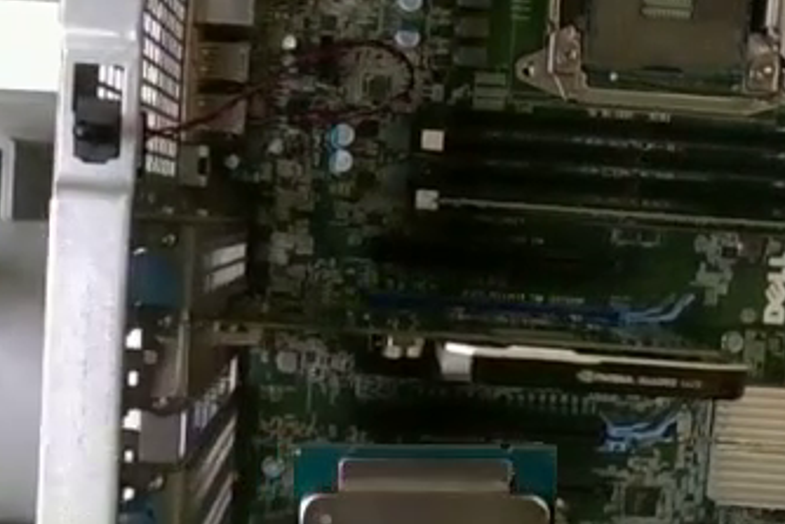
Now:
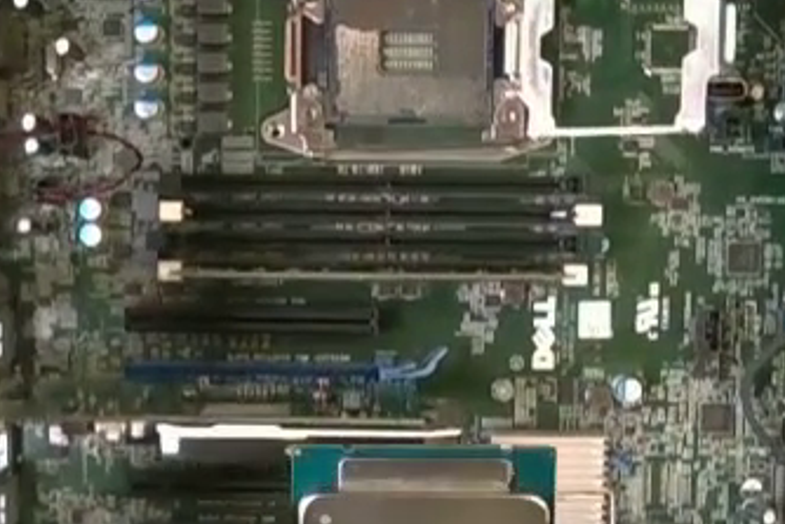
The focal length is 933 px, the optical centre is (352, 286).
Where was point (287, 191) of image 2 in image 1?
[537, 131]
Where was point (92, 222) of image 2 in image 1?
[344, 148]
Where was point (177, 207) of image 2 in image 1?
[439, 137]
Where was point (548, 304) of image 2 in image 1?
[784, 259]
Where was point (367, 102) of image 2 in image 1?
[624, 47]
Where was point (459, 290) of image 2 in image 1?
[697, 240]
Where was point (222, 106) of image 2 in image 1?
[480, 42]
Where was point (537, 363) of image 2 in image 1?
[768, 317]
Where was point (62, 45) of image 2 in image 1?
out of view
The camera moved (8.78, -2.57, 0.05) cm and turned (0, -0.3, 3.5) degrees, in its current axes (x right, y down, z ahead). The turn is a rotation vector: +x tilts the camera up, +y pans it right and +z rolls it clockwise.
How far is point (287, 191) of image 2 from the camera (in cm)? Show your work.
In image 1: (537, 131)
Lens distortion: small
Corrected for the turn = (537, 131) rotated by (0, 0.3, -3.5) degrees = (532, 120)
Disparity in x = 532 − 287 = 245 px
Pixels from centre = 532 − 352 = 180 px
Depth = (focal length × move right − pixels from centre × move ahead) ÷ disparity = (933 × 8.78 − 180 × 0.05) ÷ 245 = (8191.74 − 9) ÷ 245 = 8182.74 ÷ 245 = 33.4 cm
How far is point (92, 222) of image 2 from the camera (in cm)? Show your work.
In image 1: (344, 148)
Lens distortion: small
Corrected for the turn = (344, 148) rotated by (0, 0.3, -3.5) degrees = (340, 149)
Disparity in x = 340 − 92 = 248 px
Pixels from centre = 340 − 352 = -12 px
Depth = (focal length × move right − pixels from centre × move ahead) ÷ disparity = (933 × 8.78 − (-12) × 0.05) ÷ 248 = (8191.74 − (-0.6)) ÷ 248 = 8192.34 ÷ 248 = 33.0 cm
